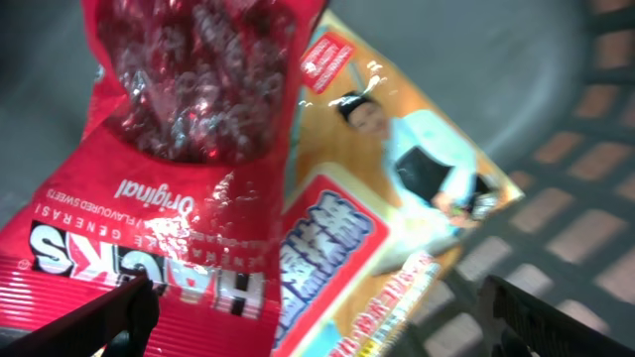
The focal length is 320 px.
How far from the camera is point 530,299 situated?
7.5cm

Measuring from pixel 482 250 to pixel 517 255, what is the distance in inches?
0.65

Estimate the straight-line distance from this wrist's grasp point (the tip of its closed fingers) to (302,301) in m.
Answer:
0.055

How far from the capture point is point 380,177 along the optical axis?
149 mm

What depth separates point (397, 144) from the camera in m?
0.149

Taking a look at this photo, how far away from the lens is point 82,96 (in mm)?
159

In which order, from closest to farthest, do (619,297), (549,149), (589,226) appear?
(619,297) < (589,226) < (549,149)

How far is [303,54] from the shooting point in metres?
0.146

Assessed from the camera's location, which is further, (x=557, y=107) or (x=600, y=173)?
(x=557, y=107)

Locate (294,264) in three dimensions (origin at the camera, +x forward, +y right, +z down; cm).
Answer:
(14.6, -1.1, 3.8)

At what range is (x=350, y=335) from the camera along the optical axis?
148 millimetres

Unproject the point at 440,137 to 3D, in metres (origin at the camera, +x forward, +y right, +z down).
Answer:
(0.149, 0.056, -0.019)

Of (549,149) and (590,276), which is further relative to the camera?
(549,149)

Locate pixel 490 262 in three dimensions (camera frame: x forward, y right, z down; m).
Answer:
(0.158, 0.085, 0.041)

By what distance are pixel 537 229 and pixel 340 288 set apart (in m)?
0.097

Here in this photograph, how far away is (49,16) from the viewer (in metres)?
0.144

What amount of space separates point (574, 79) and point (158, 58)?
0.677 feet

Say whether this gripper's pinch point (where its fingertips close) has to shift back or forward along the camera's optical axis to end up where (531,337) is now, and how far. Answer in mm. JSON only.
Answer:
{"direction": "back", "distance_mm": 24}

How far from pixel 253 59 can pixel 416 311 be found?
0.145 m

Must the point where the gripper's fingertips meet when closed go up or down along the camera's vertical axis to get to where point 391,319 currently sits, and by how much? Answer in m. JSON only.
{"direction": "down", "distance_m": 0.032}

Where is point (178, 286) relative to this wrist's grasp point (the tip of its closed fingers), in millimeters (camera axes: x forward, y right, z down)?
(24, -51, 6)

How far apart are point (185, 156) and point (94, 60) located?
0.079 meters

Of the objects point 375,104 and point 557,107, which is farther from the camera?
point 557,107

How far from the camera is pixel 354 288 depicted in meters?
0.148

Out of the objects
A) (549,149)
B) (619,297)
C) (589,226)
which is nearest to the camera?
(619,297)

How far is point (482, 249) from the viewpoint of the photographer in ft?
0.542

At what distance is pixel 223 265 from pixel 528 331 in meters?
0.097
